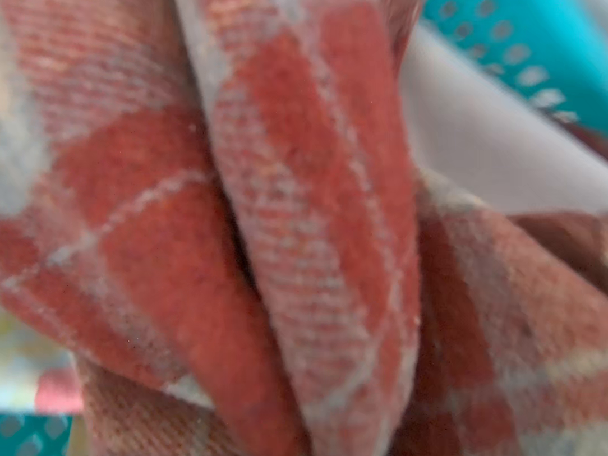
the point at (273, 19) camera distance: 55 millimetres
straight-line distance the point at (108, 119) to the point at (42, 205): 17 millimetres
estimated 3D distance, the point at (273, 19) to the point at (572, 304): 75 millimetres
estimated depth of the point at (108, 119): 59 millimetres
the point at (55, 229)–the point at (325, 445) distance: 55 millimetres
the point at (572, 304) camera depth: 73 millimetres
